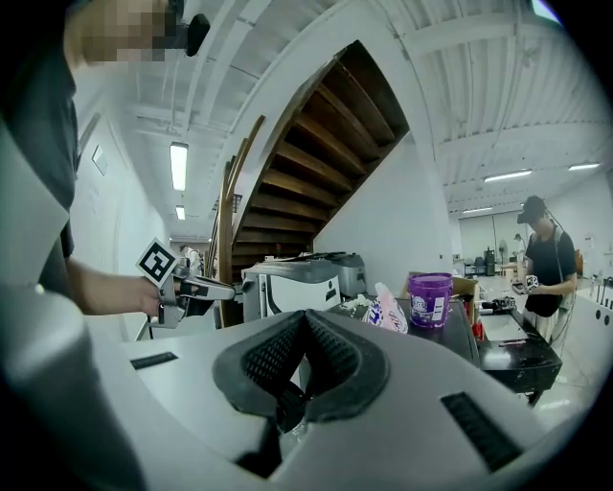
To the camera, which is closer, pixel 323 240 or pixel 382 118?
pixel 382 118

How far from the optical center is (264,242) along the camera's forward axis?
72.19 inches

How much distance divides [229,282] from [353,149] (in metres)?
2.04

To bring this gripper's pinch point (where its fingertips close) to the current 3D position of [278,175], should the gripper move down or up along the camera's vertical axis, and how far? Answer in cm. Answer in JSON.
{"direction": "up", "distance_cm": 65.7}

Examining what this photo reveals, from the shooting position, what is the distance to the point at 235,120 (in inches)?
41.17

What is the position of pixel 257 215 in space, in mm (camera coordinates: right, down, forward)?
(-559, -292, 1570)

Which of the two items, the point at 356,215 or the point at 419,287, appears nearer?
the point at 419,287

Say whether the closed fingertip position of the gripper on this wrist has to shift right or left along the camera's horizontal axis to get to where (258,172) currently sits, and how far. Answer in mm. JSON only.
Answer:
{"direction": "left", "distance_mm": 405}

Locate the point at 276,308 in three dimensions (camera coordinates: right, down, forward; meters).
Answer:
(-0.180, 0.396, 0.802)

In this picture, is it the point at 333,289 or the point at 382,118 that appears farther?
the point at 382,118

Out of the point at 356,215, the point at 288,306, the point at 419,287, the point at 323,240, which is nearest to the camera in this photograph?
the point at 419,287

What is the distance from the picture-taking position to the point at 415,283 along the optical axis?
1.404 feet

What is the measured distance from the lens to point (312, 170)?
1.30 meters

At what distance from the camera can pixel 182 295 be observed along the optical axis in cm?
20.4

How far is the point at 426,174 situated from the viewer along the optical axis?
1247 mm

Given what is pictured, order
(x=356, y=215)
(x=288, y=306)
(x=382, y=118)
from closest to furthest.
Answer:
1. (x=288, y=306)
2. (x=382, y=118)
3. (x=356, y=215)

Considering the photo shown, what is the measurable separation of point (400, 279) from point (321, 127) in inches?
67.54

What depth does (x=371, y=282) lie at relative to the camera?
63.88 inches

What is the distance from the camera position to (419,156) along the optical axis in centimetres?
128.2

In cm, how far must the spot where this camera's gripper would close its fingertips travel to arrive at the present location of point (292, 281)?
71.4

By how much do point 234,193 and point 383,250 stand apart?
1.93m

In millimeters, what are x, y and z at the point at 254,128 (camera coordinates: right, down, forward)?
(-493, -1063, 1115)

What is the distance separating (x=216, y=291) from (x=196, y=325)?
257.2cm

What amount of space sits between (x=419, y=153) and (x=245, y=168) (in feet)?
6.55

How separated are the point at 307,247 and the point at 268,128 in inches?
66.86

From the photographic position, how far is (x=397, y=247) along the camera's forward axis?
145.8cm

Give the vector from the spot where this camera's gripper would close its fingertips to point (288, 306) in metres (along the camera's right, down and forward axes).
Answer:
(-0.095, 0.315, 0.668)
